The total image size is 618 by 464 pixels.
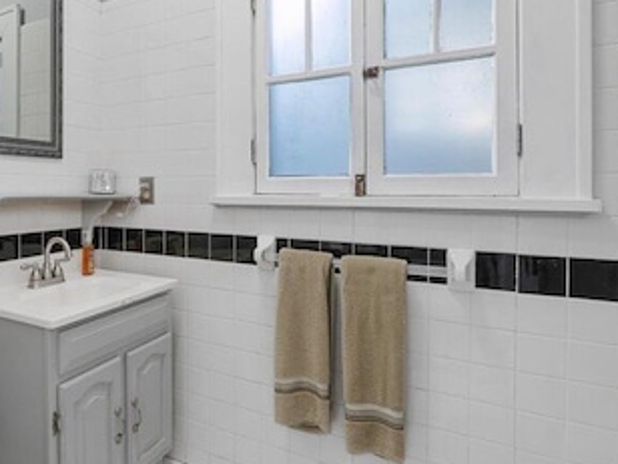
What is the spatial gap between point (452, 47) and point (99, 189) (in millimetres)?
1390

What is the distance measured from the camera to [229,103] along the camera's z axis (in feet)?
5.75

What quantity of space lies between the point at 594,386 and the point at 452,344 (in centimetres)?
34

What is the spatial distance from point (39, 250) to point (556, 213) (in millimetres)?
1740

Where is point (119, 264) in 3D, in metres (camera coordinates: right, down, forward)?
(-0.87, 0.15, 2.01)

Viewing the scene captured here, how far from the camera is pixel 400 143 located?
1637 mm

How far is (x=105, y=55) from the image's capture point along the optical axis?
6.40 feet

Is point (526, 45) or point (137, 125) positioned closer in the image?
point (526, 45)

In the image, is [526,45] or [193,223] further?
[193,223]

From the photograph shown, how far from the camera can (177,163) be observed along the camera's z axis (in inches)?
73.5

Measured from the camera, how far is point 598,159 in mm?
1463

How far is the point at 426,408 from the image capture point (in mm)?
1672

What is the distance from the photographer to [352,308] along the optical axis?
1.62 meters

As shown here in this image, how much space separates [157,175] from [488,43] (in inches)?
49.7

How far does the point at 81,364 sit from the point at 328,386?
81 centimetres

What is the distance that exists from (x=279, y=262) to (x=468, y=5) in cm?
100

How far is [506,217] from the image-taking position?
5.06 ft

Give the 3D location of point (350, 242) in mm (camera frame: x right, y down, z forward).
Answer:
(109, 26, 1684)

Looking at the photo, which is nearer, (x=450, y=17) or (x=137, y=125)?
(x=450, y=17)

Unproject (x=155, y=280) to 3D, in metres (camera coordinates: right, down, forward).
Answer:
(-0.63, 0.19, 1.83)

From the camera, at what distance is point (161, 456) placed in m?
1.82
